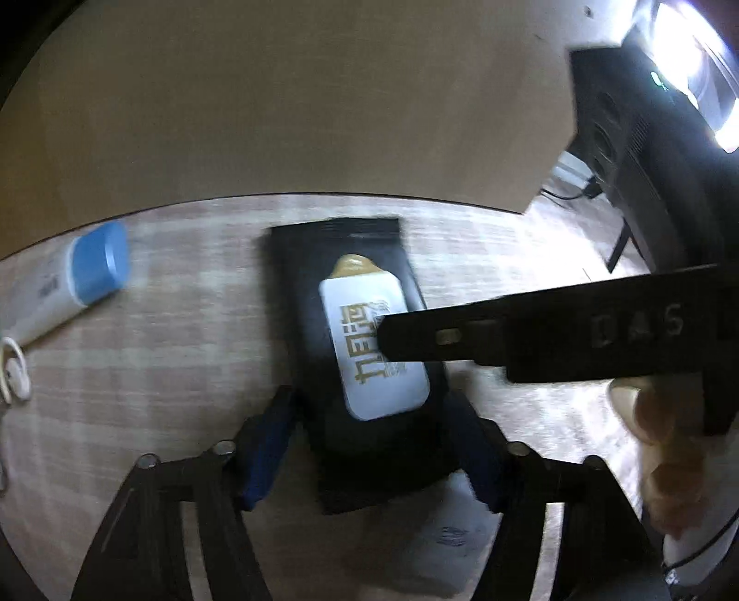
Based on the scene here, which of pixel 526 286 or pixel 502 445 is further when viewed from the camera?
pixel 526 286

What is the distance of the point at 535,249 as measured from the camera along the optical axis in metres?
0.215

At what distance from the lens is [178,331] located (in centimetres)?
11.4

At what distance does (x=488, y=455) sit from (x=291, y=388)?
0.260 ft

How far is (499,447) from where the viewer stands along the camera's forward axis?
0.241ft

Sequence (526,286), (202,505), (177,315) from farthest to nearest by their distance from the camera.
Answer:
(526,286) > (177,315) > (202,505)

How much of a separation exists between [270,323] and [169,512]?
9.6 cm

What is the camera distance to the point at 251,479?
63 millimetres

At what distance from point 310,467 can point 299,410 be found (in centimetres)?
2.7

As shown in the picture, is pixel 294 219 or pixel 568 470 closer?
pixel 568 470

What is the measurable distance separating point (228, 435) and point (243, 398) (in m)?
0.019

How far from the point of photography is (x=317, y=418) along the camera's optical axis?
105 millimetres

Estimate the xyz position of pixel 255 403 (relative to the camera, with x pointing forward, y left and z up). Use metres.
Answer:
(0.114, 0.050, -0.041)

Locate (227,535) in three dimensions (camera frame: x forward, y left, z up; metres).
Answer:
(0.042, 0.031, -0.050)

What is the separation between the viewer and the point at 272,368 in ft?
0.402

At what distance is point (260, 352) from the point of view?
0.124m

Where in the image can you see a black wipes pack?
[365,342]

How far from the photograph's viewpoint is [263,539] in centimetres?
8.5
